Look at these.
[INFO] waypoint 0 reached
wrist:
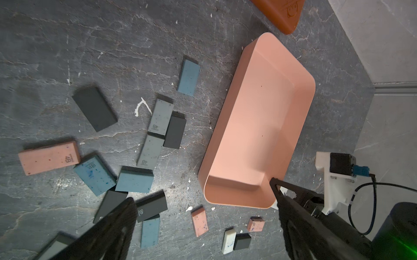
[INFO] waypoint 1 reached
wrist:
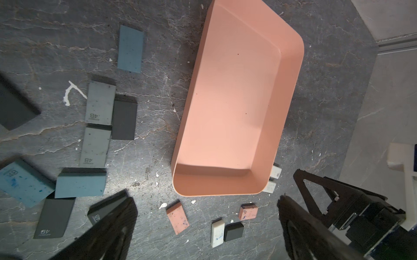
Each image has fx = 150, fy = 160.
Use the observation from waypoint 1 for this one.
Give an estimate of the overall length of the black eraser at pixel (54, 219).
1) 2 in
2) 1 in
1) 2 in

